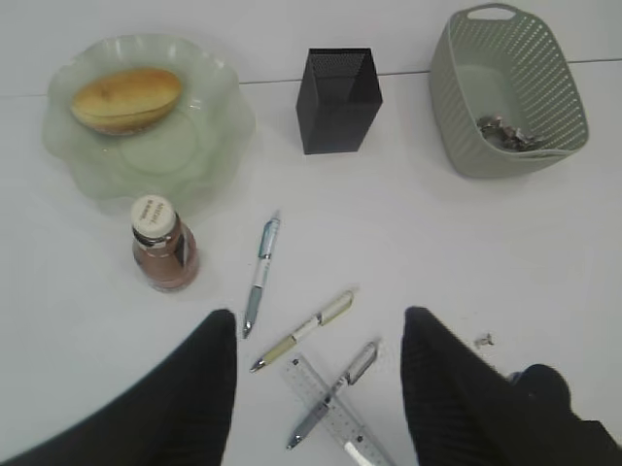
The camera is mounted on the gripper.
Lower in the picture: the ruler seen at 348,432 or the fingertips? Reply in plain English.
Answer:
In the picture, the ruler seen at 348,432 appears lower than the fingertips.
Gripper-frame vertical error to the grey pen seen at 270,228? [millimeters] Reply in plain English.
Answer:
The gripper's vertical error to the grey pen seen at 270,228, expressed in its own frame, is 135 mm down.
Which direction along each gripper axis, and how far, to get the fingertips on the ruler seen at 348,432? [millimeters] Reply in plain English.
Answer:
The fingertips will meet the ruler seen at 348,432 after a gripper-frame move of 33 mm to the right, 307 mm down and 276 mm forward.
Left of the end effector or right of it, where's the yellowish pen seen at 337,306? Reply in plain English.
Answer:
For alignment with the yellowish pen seen at 337,306, the direction of travel is right.
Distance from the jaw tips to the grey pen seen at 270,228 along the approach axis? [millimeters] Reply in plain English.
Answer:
Moving straight along its axis, the tool tip reaches the level of the grey pen seen at 270,228 after 402 mm.
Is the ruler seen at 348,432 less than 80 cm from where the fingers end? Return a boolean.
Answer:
true
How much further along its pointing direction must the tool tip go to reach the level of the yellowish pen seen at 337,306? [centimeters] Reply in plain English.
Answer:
Only counting the approach direction, the yellowish pen seen at 337,306 is forward of the fingertip plane by 36 cm.
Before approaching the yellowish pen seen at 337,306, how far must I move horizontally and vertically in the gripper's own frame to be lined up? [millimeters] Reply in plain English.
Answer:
The alignment correction needed for the yellowish pen seen at 337,306 in the end effector's frame is 24 mm to the right and 208 mm down.
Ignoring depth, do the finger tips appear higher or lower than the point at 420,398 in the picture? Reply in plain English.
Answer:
In the picture, the finger tips appear higher than the point at 420,398.
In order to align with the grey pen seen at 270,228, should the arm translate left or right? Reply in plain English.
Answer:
Relative to the gripper, the grey pen seen at 270,228 is on the left.
